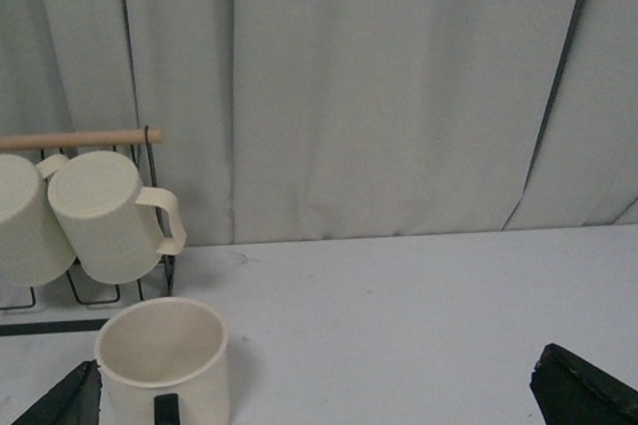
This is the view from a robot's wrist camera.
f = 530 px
<question>Tell me the sideways offset of the cup at 161,348 relative to the end effector.</question>
<answer>Lining my fingers up with the cup at 161,348 takes a sideways move of 8.4 cm to the left.</answer>
<question>how far do the fingers have to go forward to get to the cup at 161,348</question>
<answer>Along the tool axis, the cup at 161,348 sits beyond the tool tip by 26.3 cm.</answer>
